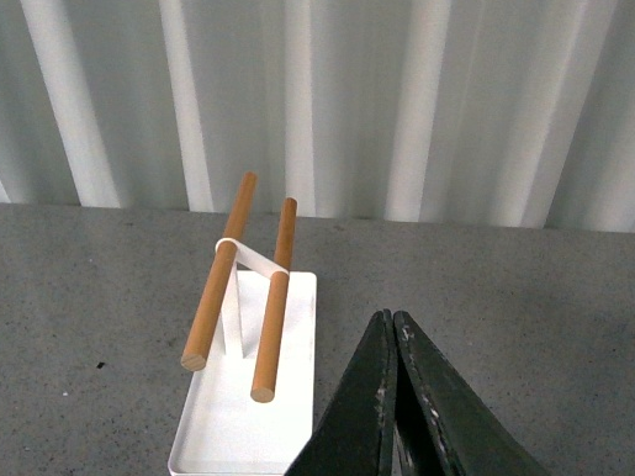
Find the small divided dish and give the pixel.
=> I can't tell, because I don't see any small divided dish.
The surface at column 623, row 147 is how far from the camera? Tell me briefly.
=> Around 24.9 in.
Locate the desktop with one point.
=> column 586, row 343
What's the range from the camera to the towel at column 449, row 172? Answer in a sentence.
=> I can't spot any towel.
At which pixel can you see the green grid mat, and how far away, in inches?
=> No green grid mat in view, so I can't say.
